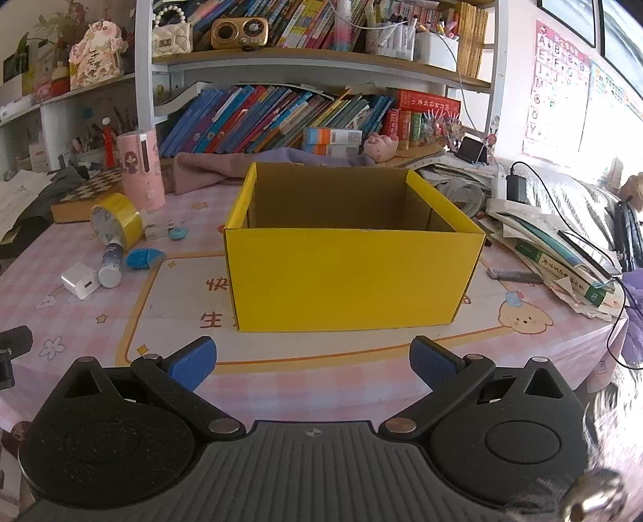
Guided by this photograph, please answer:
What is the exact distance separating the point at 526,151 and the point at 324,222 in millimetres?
1241

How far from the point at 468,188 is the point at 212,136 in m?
0.658

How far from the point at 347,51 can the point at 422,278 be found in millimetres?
624

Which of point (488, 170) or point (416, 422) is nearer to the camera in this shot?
point (416, 422)

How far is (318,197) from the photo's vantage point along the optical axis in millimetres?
444

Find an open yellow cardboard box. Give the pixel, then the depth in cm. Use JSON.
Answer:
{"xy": [354, 273], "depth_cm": 26.4}

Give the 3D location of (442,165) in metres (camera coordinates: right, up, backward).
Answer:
(0.308, 0.238, -0.625)

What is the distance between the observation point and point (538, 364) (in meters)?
0.071

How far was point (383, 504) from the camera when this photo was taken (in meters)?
0.036

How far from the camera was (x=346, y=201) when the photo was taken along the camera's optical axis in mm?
450

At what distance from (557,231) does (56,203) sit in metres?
1.082

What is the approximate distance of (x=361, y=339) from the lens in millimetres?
303

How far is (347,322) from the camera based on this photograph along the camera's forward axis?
0.301 m

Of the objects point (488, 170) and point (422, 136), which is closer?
point (488, 170)

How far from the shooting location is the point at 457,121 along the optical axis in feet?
2.524

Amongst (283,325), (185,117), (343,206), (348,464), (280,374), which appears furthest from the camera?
(185,117)

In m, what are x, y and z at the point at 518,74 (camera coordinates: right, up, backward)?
(0.885, 0.824, -0.847)

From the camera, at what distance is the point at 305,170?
419 mm
